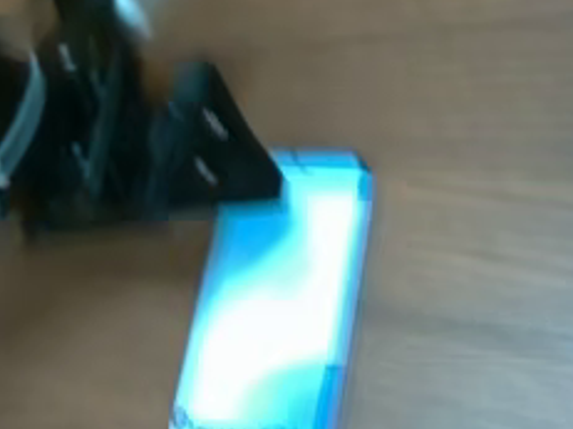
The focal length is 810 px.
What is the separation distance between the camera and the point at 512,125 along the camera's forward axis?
403mm

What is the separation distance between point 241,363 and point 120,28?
0.551ft

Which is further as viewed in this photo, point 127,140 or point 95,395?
point 95,395

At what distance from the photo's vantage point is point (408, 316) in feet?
1.261

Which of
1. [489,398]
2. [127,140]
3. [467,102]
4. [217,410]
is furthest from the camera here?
[467,102]

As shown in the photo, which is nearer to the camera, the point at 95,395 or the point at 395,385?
the point at 395,385

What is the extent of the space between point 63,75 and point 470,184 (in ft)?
0.656

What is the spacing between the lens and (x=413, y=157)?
413 mm

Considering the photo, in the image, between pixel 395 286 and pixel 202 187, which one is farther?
pixel 395 286

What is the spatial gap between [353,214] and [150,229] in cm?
11.7

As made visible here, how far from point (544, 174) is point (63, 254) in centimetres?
26.1

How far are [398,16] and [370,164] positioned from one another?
0.090m

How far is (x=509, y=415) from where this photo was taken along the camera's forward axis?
357 millimetres

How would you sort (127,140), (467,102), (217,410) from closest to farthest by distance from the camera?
(127,140) → (217,410) → (467,102)

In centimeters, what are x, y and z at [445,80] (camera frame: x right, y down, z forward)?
(8.2, -7.0, 42.3)

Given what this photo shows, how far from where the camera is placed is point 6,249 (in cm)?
46.8

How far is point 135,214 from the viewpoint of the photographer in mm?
323

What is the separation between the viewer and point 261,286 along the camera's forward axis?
1.320 feet

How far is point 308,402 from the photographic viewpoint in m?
0.375

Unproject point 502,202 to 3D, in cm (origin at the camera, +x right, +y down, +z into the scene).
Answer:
(10.2, -0.6, 39.0)

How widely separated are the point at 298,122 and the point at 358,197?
0.204 feet

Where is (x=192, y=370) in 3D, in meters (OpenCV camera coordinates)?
(-0.047, 0.077, 0.400)

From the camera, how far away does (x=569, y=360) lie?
0.357 meters
